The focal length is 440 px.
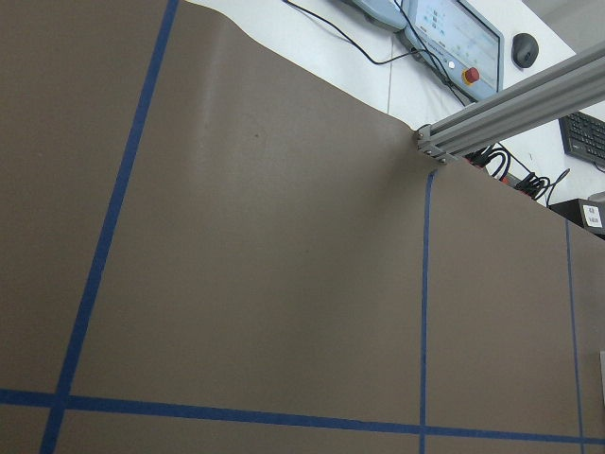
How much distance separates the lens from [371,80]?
30.37 inches

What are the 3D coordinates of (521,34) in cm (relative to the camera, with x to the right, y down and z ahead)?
(56.0, -50.0, 112.3)

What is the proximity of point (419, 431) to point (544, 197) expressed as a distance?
75.4 cm

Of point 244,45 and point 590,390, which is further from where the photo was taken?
point 590,390

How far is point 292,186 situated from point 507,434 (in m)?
0.47

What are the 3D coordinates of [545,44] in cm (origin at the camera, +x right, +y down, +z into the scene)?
(68.5, -52.1, 123.4)

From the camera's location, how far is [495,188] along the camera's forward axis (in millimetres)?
734

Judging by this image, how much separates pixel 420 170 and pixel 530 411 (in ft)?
1.32

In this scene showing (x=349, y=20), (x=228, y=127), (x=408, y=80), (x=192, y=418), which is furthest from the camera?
(x=408, y=80)

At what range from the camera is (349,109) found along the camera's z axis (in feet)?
1.88

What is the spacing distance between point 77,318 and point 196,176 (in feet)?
0.54

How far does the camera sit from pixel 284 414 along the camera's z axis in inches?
17.01

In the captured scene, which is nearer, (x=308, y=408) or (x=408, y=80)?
(x=308, y=408)

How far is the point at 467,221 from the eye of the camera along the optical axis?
2.198ft

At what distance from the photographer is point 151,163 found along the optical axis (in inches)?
16.07

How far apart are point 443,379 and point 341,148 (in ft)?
1.07

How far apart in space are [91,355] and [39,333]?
0.04m

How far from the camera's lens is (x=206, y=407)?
39.1 centimetres

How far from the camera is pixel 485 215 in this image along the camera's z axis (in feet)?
2.30

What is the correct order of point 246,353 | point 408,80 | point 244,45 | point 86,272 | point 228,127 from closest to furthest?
1. point 86,272
2. point 246,353
3. point 228,127
4. point 244,45
5. point 408,80

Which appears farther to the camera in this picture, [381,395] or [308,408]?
[381,395]

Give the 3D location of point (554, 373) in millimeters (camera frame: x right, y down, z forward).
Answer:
(414, 237, 722)

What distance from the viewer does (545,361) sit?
71.4cm
